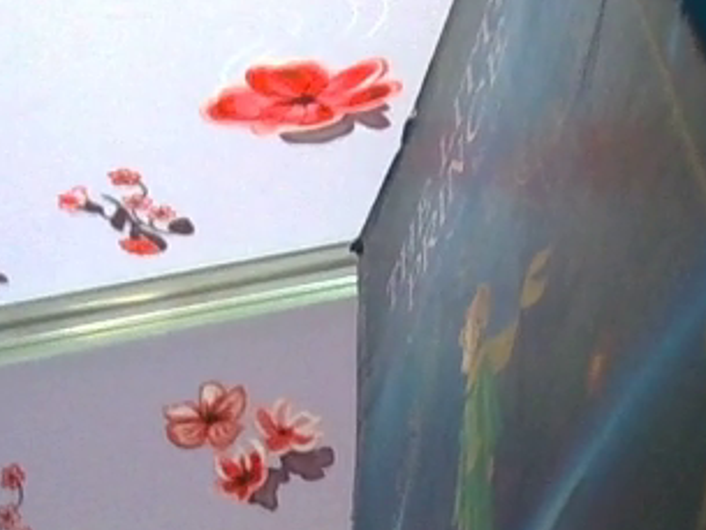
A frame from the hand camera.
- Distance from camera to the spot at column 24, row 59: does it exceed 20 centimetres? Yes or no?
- Yes
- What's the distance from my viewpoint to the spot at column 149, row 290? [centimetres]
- Estimated at 77.0 centimetres.
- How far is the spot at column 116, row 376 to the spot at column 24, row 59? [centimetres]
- The distance is about 31.9 centimetres.
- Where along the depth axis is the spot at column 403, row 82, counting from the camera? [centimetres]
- The camera is 57.5 centimetres from the spot at column 403, row 82.
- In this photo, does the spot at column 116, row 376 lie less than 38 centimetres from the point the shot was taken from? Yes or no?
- No
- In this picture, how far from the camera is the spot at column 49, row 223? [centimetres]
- Depth: 68.0 centimetres.
